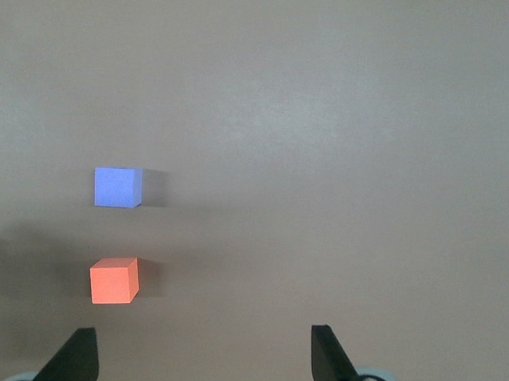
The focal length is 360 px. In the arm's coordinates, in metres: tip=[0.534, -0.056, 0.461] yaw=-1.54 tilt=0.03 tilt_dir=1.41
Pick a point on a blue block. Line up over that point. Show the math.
Blue block: at (118, 185)
Spot straight below the gripper: (227, 205)
Error right in the image ≈ -0.163 m
Error up in the image ≈ 0.042 m
Image right, in the arm's axes = (cos(yaw), sin(yaw)) = (cos(-1.54), sin(-1.54)) = (0.031, -1.000)
Image up, in the arm's axes = (-sin(yaw), cos(yaw)) = (1.000, 0.031)
Move = error right × image right + error up × image up = -0.163 × (0.031, -1.000) + 0.042 × (1.000, 0.031) = (0.037, 0.164) m
New position = tip + move = (0.534, -0.056) + (0.037, 0.164) = (0.571, 0.108) m
Distance to move = √(0.037² + 0.164²) = 0.168 m
Lined up before the move (within 0.02 m)? 0.168 ≥ 0.02, so no
